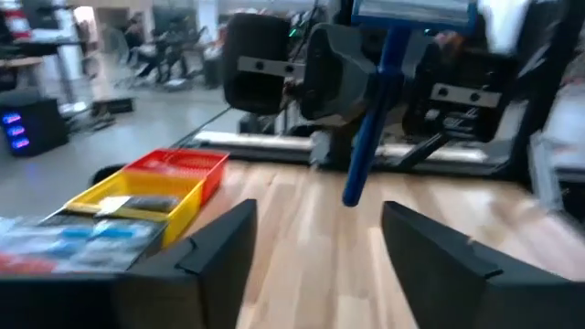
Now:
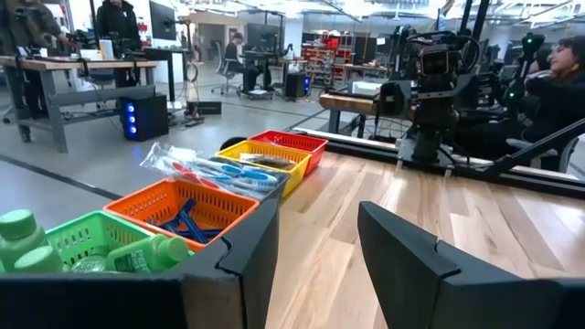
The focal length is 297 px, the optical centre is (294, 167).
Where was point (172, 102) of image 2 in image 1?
[71, 104]
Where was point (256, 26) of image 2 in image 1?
[163, 8]
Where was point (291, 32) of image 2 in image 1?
[205, 13]
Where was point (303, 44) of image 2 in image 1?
[219, 25]
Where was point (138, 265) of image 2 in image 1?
out of view
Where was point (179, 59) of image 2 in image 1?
[72, 52]
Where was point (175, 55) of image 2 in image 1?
[65, 47]
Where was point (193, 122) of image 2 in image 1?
[102, 125]
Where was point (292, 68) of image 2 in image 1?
[211, 54]
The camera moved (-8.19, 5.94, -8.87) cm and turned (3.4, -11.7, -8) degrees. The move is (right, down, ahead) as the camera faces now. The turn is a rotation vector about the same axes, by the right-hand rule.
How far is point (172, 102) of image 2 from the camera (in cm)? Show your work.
Match in image 1: (71, 104)
Lens distortion: small
Without the rotation = (71, 104) rotated by (-3.4, 11.7, 8) degrees = (164, 106)
Disparity in x = 164 - 172 = -8 px, too small to triangulate
Depth: about 429.6 cm
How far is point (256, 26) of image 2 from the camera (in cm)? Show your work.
Match in image 1: (163, 8)
Lens distortion: small
Without the rotation = (163, 8) rotated by (-3.4, 11.7, 8) degrees = (253, 27)
Disparity in x = 253 - 256 = -3 px, too small to triangulate
Depth: about 479.0 cm
